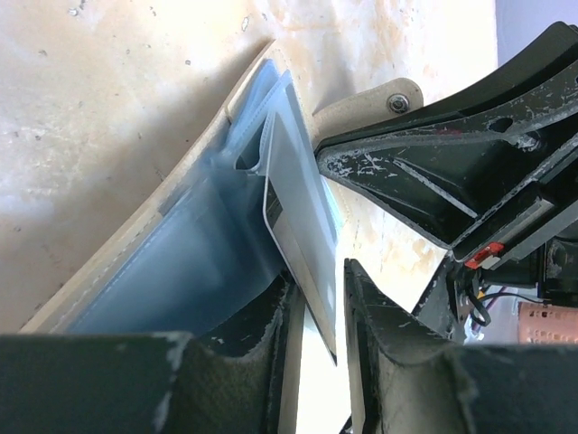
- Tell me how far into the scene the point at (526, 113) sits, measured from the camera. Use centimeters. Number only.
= 14.3
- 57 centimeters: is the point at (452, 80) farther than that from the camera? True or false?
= false
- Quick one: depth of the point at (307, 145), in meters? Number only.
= 0.177
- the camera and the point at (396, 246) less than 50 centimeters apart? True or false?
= true
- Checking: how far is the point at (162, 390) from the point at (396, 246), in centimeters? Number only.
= 25.9
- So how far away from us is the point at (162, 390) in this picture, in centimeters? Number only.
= 3.5
